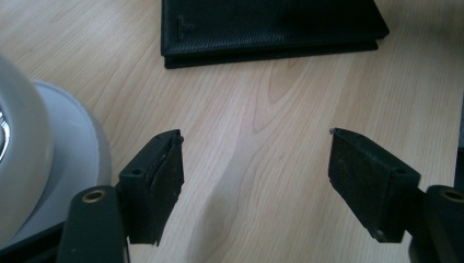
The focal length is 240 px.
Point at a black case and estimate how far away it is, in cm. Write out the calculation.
Position in the image: (218, 31)
Opposite edges: (162, 33), (387, 33)
Apparent size = 387 - 162 = 225 px
Real size ≈ 18.6 cm
Depth = focal length · real size / apparent size = 240 · 18.6 / 225 = 19.8 cm
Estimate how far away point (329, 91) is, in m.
0.19
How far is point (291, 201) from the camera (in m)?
0.15
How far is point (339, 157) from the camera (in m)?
0.10
